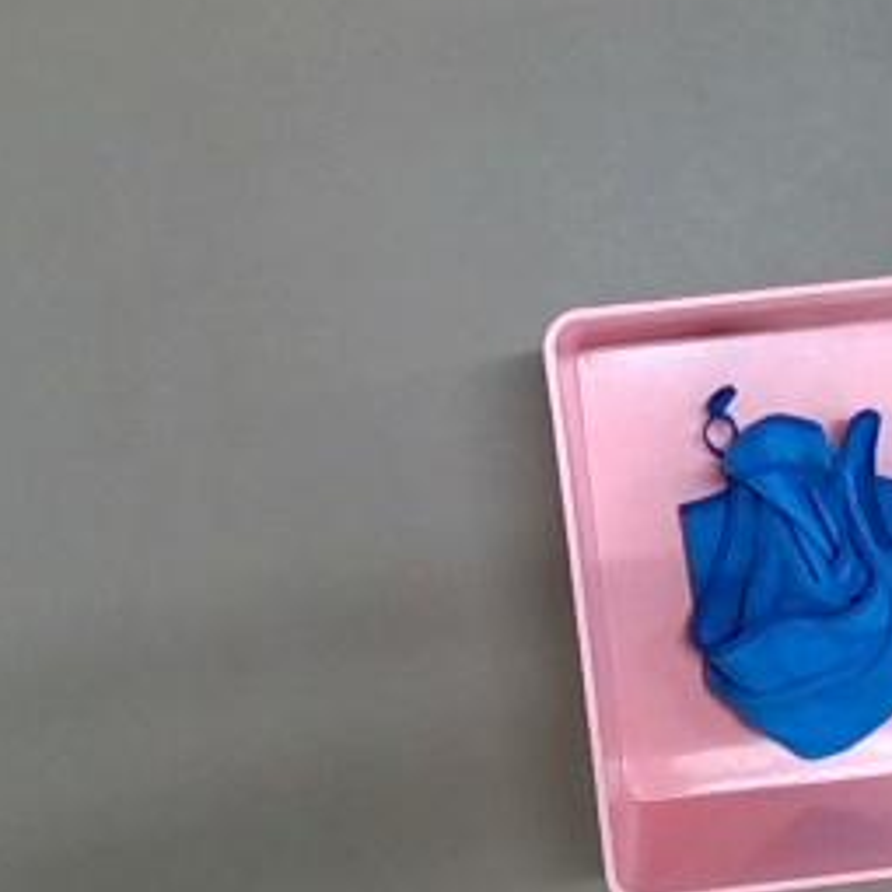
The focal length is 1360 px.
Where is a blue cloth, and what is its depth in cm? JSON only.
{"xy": [813, 554], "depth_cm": 59.6}
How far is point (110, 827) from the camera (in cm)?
64.4
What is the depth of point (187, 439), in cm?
62.4
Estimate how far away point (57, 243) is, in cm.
61.3
